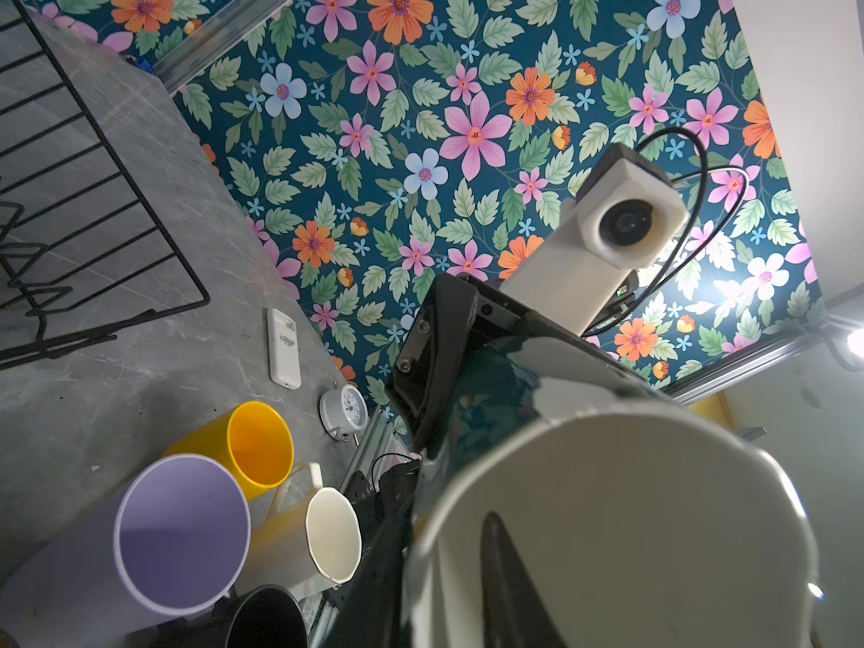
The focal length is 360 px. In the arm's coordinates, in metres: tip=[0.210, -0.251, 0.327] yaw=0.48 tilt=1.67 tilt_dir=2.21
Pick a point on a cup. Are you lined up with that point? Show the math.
Cup: pixel (244, 439)
Where the gripper would land if it went straight down: below the picture
Offset right in the picture ≈ 0.005 m
Offset up in the picture ≈ 0.257 m
Picture right, in the arm's axes = (cos(yaw), sin(yaw)) = (cos(0.48), sin(0.48)) = (0.887, 0.462)
Picture up, in the arm's axes = (-sin(yaw), cos(yaw)) = (-0.462, 0.887)
Move = offset right × picture right + offset up × picture up = 0.005 × (0.887, 0.462) + 0.257 × (-0.462, 0.887) = (-0.114, 0.230) m
New position = tip + move = (0.210, -0.251) + (-0.114, 0.230) = (0.096, -0.021) m
Distance to move = √((-0.114)² + 0.230²) = 0.257 m
Lined up (within 0.02 m)? 0.257 ≥ 0.02, so no
